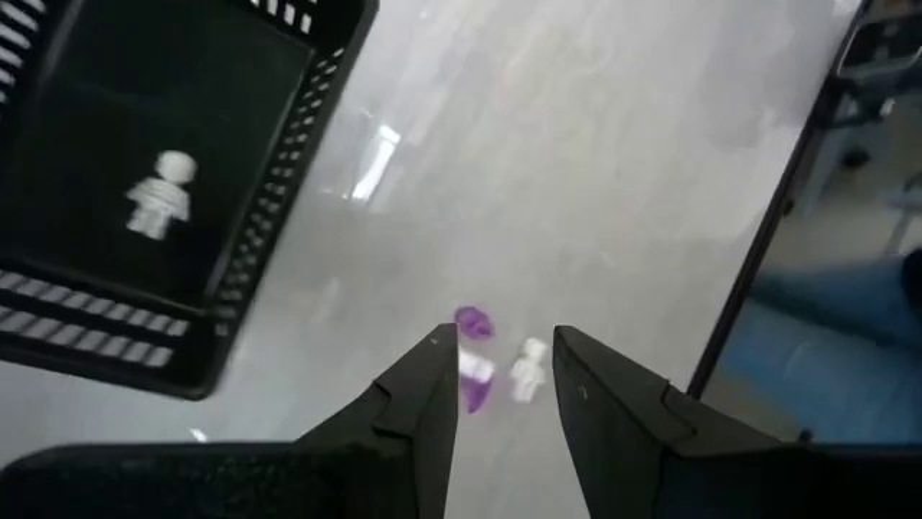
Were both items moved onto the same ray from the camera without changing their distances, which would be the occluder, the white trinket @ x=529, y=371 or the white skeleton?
the white skeleton

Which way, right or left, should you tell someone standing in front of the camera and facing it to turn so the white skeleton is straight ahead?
right

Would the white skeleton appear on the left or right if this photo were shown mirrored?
right

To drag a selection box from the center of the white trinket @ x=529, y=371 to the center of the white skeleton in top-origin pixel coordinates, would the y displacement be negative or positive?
negative

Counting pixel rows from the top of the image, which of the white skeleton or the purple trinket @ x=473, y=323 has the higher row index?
the purple trinket

